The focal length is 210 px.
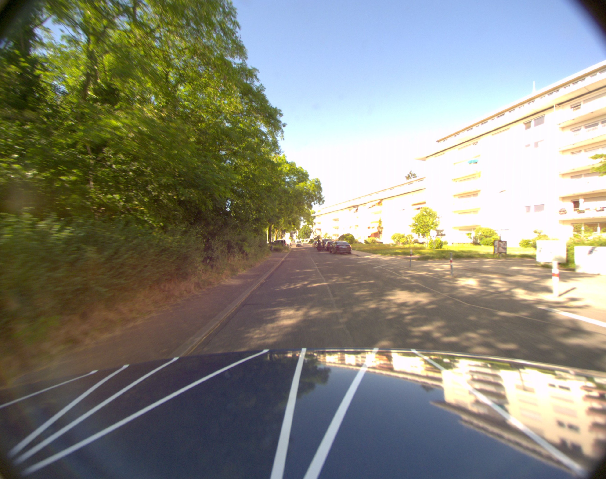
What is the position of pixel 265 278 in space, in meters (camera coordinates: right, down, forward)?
(-1.75, 1.63, 9.46)

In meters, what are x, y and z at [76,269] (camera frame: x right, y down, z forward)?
(-3.57, 0.43, 3.33)

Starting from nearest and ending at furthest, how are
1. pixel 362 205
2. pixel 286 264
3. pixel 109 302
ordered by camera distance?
pixel 109 302, pixel 286 264, pixel 362 205

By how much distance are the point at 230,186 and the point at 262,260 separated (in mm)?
10913

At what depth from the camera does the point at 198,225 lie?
438 inches

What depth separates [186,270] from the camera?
20.4ft

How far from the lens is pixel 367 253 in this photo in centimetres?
2533

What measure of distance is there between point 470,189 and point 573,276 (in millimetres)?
29446

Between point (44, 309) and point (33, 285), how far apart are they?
1.33ft

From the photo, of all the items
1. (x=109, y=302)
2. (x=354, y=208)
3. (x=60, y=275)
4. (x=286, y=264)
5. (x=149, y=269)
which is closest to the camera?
(x=60, y=275)

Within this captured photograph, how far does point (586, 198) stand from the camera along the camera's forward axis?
23.9 metres

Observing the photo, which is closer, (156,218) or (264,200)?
(156,218)

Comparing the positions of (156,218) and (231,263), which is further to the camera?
(231,263)

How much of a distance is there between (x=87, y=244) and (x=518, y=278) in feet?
45.5

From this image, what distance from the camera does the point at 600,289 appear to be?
22.9 feet

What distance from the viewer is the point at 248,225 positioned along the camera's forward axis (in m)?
13.9

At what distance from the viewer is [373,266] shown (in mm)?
15077

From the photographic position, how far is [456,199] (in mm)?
36796

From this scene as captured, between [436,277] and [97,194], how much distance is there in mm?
12153

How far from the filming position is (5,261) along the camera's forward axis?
2.67m

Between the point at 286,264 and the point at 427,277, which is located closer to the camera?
the point at 427,277

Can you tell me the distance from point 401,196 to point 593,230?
30089 millimetres

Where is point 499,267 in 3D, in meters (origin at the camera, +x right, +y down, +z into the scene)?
(11.39, 1.48, 12.43)
